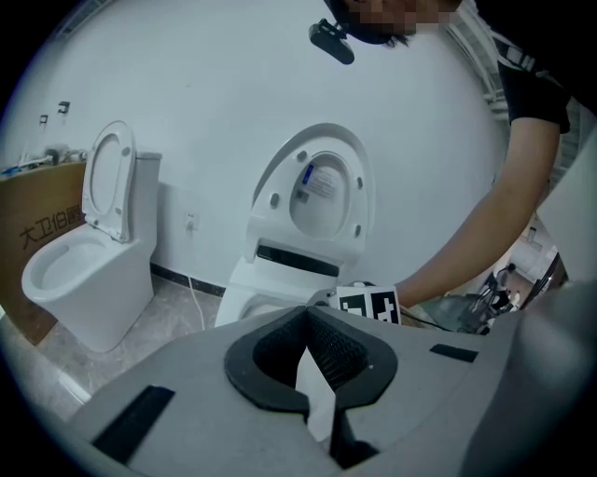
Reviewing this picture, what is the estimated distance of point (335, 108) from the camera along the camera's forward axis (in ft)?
1.539

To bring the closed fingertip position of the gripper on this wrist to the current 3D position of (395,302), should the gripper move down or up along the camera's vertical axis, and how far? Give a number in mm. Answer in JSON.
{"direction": "down", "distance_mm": 37}

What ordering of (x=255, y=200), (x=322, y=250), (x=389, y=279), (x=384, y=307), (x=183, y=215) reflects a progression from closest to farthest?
(x=384, y=307), (x=255, y=200), (x=322, y=250), (x=183, y=215), (x=389, y=279)

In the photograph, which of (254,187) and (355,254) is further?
(254,187)

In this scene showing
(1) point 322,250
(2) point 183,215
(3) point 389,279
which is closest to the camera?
(1) point 322,250

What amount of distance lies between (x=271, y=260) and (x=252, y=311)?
20.4cm

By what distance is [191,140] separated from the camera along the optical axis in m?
0.441

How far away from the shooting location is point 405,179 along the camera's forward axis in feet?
2.038

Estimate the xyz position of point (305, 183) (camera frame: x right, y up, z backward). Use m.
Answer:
(0.013, 0.193, -0.495)

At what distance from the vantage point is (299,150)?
42.4cm

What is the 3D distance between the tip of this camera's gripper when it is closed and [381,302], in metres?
0.105

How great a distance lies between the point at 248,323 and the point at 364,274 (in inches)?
34.26

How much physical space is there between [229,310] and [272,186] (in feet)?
1.208

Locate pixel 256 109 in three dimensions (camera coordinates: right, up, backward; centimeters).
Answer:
(-18.1, 51.5, -43.9)

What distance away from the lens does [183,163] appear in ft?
1.542

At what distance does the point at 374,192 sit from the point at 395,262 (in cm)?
59.0

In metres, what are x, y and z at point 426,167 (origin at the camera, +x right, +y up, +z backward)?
(0.722, 0.404, -0.607)

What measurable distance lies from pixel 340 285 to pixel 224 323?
1.359 feet

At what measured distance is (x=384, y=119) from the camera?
49.8 cm

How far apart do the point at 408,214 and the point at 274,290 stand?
0.814 meters

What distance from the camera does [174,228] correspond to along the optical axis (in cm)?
56.4

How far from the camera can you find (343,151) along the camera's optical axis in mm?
476

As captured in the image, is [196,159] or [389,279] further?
[389,279]

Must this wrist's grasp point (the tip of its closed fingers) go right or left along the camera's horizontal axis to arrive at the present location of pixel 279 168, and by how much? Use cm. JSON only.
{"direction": "left", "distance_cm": 7.8}

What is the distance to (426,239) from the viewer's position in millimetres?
802

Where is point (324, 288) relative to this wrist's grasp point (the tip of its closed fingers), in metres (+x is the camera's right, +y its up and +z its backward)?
(0.071, -0.131, -0.372)

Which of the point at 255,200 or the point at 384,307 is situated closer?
the point at 384,307
